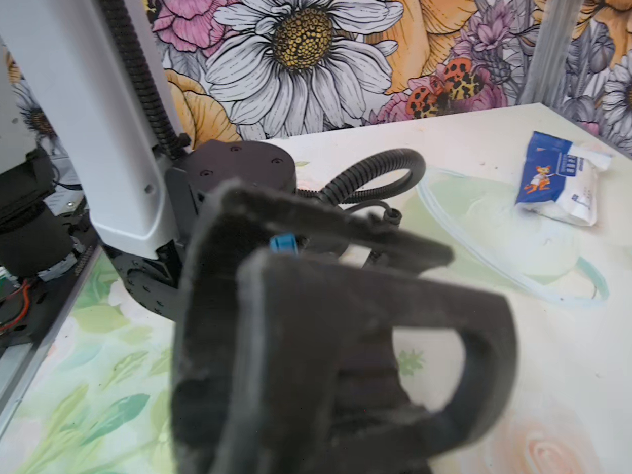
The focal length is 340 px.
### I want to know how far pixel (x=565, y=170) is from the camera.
approx. 0.373 meters

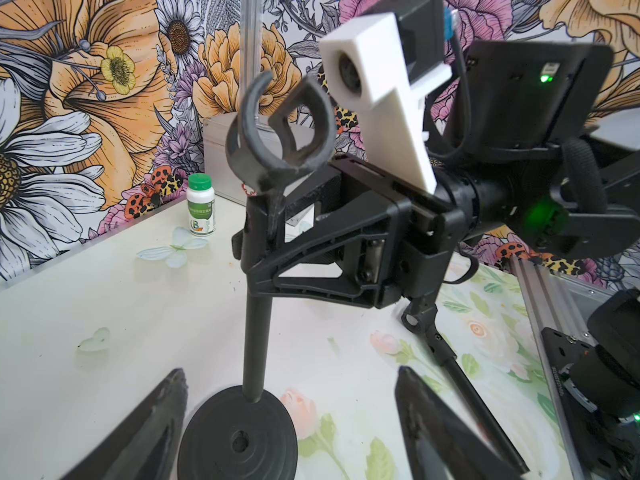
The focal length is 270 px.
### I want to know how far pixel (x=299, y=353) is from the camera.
approx. 0.362 meters

